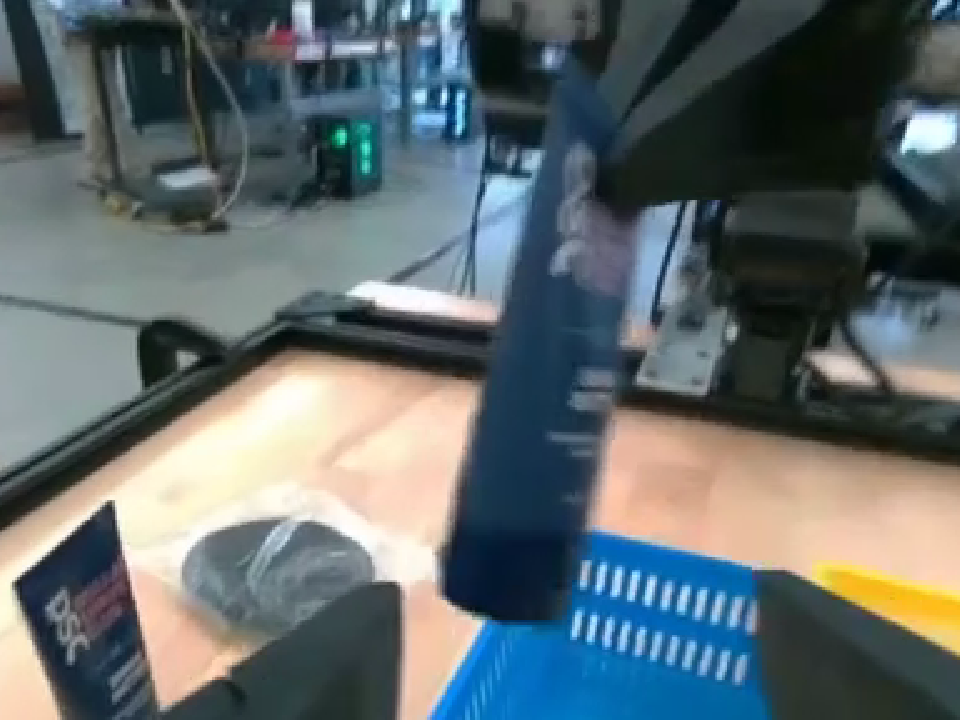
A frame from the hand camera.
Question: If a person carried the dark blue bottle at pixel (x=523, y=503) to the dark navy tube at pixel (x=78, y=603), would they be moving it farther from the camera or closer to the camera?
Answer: Farther

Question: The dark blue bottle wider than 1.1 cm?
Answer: Yes

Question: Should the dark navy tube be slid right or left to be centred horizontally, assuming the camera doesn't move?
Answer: Right

